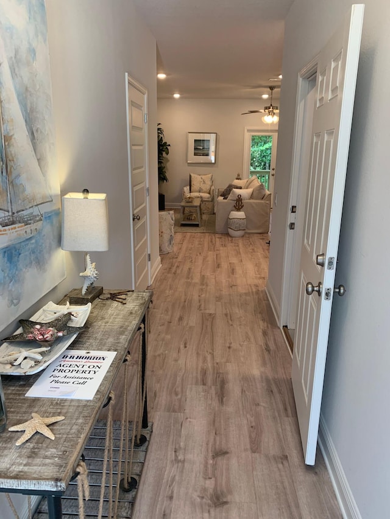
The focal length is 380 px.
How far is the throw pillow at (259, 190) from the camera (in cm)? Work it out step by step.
Edge pixels: (260, 183), (260, 200)
Real size ≈ 31.2 cm
Size in the image = 200 - 183 = 17 px
Depth = focal length × real size / size in the image = 380 × 31.2 / 17 = 697.4 cm
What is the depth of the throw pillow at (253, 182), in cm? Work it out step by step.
Edge pixels: (243, 188), (257, 178)
Real size ≈ 35.2 cm
Size in the image = √((257 - 243)² + (188 - 178)²) = 17 px
Depth = focal length × real size / size in the image = 380 × 35.2 / 17 = 786.8 cm
